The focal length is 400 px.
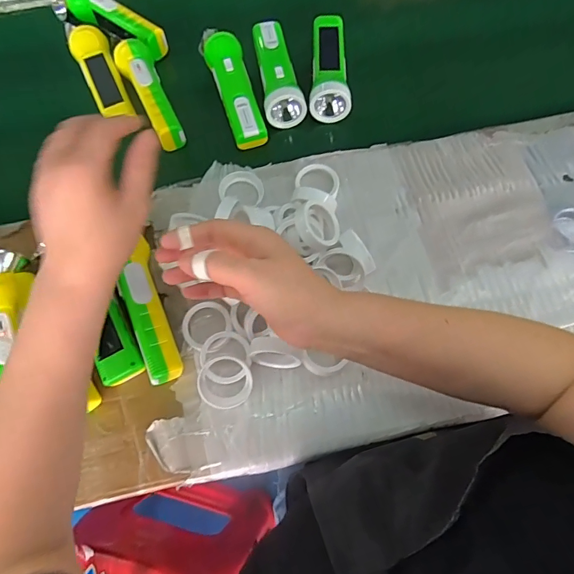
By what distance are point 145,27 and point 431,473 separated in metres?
0.589

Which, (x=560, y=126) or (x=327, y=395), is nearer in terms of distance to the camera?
(x=327, y=395)

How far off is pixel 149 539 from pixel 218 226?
0.597 m

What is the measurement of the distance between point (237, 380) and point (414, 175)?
32.0cm

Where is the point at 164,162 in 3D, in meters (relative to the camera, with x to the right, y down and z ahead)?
(-0.164, -0.166, 0.542)

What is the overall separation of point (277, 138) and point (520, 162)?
31.2 centimetres

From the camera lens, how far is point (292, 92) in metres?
0.498

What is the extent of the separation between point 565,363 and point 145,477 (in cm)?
38.0

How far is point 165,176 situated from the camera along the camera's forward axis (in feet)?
1.794

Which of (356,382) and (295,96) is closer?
(356,382)

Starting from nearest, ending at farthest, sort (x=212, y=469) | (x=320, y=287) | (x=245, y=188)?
(x=320, y=287) → (x=212, y=469) → (x=245, y=188)

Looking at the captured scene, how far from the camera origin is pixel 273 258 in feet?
0.915

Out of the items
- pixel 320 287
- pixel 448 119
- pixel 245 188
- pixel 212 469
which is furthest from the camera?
pixel 448 119

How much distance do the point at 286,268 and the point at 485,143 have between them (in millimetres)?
379

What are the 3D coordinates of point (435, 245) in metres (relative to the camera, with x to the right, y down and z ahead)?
(0.174, -0.049, 0.474)

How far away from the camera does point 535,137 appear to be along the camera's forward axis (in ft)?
1.673

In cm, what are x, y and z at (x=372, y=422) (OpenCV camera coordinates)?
(8.7, 13.9, 41.5)

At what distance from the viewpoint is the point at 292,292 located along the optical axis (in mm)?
275

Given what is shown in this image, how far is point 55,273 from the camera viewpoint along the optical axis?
0.282 meters

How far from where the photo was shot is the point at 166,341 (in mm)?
410

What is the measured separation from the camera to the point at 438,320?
11.63 inches

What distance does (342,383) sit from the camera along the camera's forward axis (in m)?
0.419

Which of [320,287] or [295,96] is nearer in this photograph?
[320,287]
